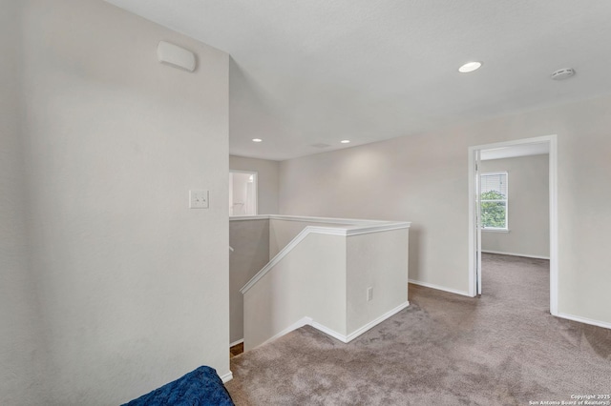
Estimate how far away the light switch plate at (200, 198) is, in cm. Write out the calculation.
Edges: (189, 199), (208, 199)
True size ≈ 12.7 cm
Size in the image = 208 − 189 = 19 px
Focal length ≈ 270 px
Depth = focal length × true size / size in the image = 270 × 12.7 / 19 = 180.5 cm
